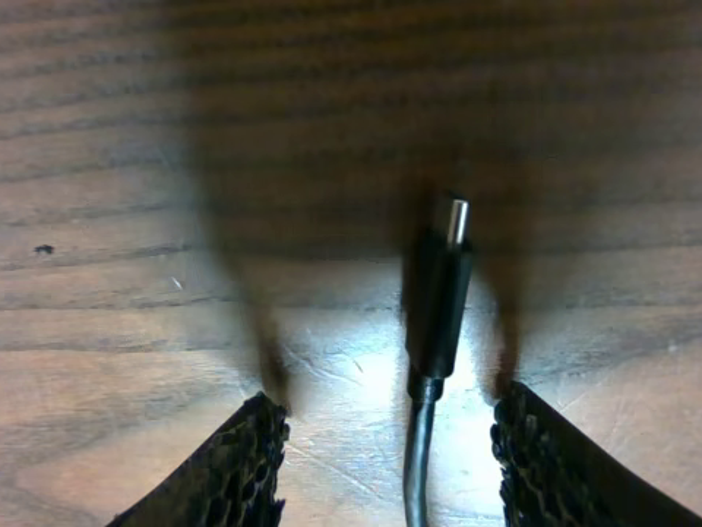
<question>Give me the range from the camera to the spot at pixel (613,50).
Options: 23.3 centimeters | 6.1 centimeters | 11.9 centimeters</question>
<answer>6.1 centimeters</answer>
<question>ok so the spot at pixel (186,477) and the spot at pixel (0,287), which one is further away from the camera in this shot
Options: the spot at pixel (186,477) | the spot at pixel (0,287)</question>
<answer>the spot at pixel (0,287)</answer>
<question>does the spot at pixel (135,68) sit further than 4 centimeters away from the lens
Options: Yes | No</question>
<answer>Yes</answer>
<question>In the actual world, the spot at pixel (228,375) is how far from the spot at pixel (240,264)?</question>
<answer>2.6 centimeters</answer>
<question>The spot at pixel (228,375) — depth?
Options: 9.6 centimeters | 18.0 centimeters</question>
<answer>9.6 centimeters</answer>
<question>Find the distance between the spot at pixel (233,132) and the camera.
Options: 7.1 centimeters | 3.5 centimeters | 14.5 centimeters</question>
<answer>7.1 centimeters</answer>
